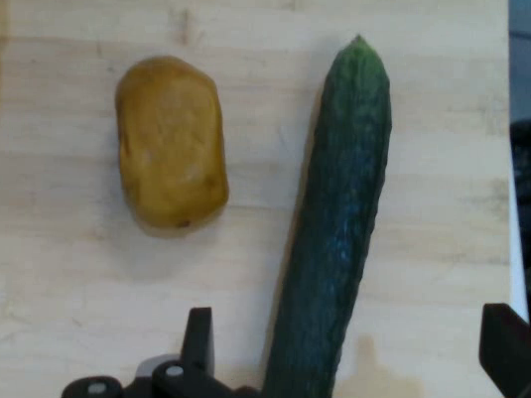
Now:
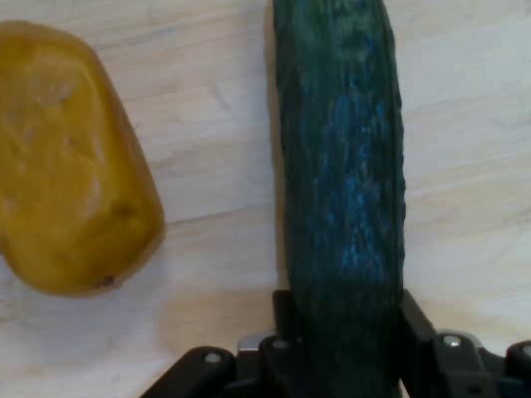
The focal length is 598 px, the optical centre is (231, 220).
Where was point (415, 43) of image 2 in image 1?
[411, 134]
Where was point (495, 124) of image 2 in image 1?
[450, 197]
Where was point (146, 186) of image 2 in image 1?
[225, 172]
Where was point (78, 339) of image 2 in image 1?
[148, 264]
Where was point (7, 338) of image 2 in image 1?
[102, 252]
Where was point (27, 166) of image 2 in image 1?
[164, 140]
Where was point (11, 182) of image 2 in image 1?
[152, 146]
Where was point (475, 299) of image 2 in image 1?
[411, 304]
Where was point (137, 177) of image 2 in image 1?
[222, 164]
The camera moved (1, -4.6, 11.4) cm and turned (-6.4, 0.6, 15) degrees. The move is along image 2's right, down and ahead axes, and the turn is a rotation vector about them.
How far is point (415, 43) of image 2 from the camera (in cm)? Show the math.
Same point in image 1: (411, 134)
Lens distortion: small
Corrected for the turn = (411, 134) rotated by (6.4, -0.6, -15) degrees = (371, 21)
Parallax in x = 371 - 415 = -44 px
Pixels from centre = 371 - 231 = 140 px
Depth = (focal length * move right - pixels from centre * move ahead) / parallax = (598 * 1 - 140 * 11.4) / (-44) = (598 - 1596) / (-44) = -998 / (-44) = 22.7 cm
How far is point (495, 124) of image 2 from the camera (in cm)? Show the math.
Same point in image 1: (450, 197)
Lens distortion: small
Corrected for the turn = (450, 197) rotated by (6.4, -0.6, -15) degrees = (424, 74)
Parallax in x = 424 - 495 = -71 px
Pixels from centre = 424 - 231 = 193 px
Depth = (focal length * move right - pixels from centre * move ahead) / parallax = (598 * 1 - 193 * 11.4) / (-71) = (598 - 2200.2) / (-71) = -1602.2 / (-71) = 22.6 cm
